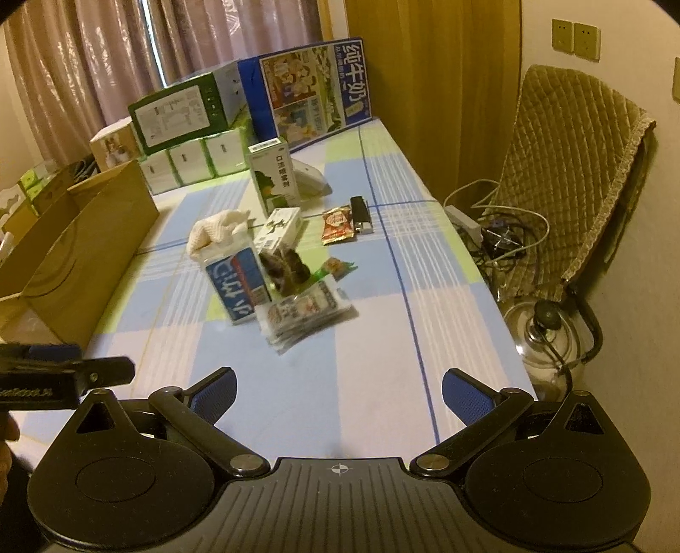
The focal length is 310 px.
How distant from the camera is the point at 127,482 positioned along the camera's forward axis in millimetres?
42

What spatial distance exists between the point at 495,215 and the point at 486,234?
0.361 feet

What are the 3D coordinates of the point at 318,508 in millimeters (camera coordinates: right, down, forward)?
(-3, 36, 45)

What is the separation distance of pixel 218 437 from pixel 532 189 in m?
0.897

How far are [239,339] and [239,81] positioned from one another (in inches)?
25.15

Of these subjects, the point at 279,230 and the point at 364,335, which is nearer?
the point at 364,335

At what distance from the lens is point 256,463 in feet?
0.186

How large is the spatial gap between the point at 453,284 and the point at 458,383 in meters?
0.235

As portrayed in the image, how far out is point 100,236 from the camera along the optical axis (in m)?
0.377

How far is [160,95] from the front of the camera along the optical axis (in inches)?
18.18

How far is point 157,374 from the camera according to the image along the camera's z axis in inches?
11.74

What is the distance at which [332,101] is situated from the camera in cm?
62.1

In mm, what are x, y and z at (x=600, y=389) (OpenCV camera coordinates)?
(622, 224, 542)

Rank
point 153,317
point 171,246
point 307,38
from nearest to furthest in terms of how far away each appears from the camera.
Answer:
1. point 153,317
2. point 171,246
3. point 307,38

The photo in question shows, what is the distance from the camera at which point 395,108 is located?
745mm

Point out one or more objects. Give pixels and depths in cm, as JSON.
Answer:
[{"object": "blue milk carton box", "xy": [314, 93], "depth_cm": 58.1}, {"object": "tall green-white carton", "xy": [272, 179], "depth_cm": 41.2}, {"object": "checked tablecloth", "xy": [382, 340], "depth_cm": 29.7}, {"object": "white cloth", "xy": [214, 232], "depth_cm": 39.1}, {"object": "blue label", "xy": [238, 280], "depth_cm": 30.0}, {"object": "quilted chair", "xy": [570, 179], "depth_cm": 55.0}]

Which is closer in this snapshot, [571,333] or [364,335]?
[364,335]

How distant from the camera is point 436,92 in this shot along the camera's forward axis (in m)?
0.719
